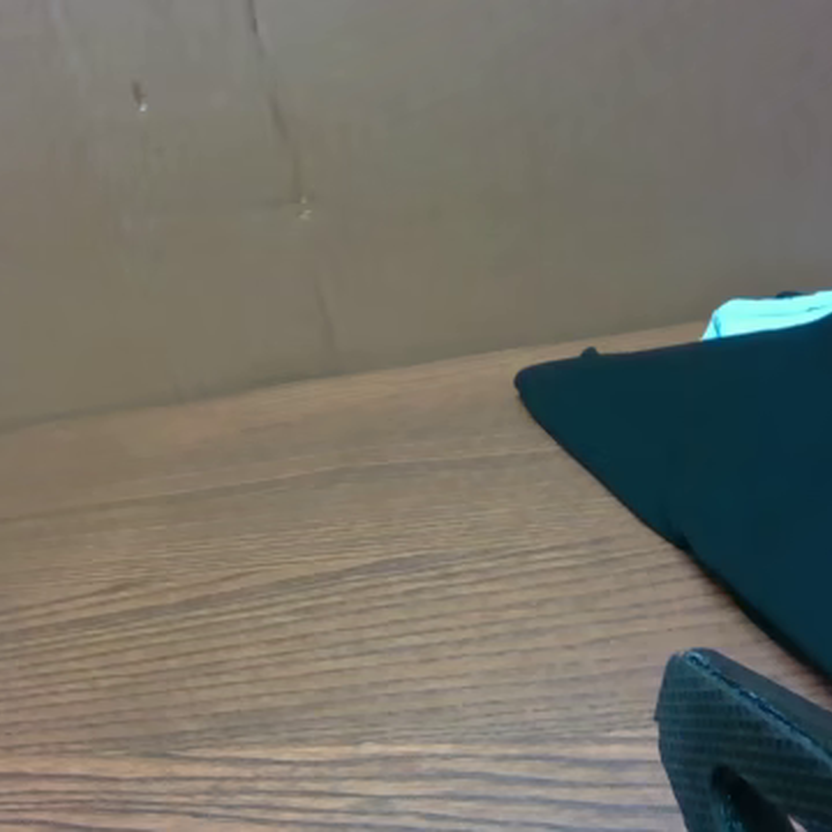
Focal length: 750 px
In this image, how far are the gripper's fingertips from the black garment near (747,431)? No need to be exact.
=> ~16 inches
